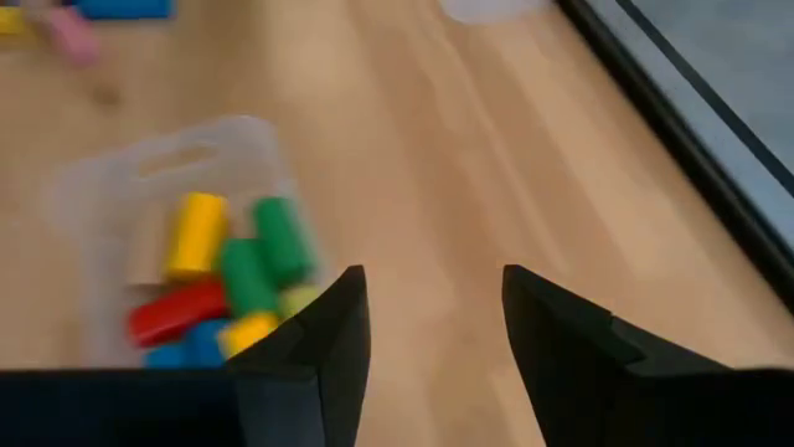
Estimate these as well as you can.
Would a gripper starting at the right edge of the image have more or less risk of hitting the red block at pixel (x=161, y=320) than one at the left edge? Format: JSON Answer: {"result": "less"}
In a left-right flipped copy of this image, is the red block at pixel (x=161, y=320) to the left or right of the gripper? Format: JSON Answer: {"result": "right"}
